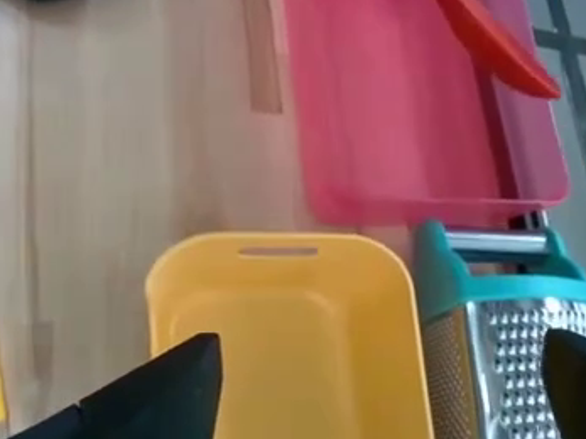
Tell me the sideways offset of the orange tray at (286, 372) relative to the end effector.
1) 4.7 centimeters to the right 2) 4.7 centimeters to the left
2
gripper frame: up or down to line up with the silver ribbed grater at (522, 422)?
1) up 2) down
2
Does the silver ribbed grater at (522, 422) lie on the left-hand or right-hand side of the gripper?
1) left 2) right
2
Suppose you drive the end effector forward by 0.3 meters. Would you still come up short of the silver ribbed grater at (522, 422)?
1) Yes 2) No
2
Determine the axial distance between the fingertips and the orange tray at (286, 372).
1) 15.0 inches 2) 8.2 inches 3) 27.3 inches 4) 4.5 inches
2
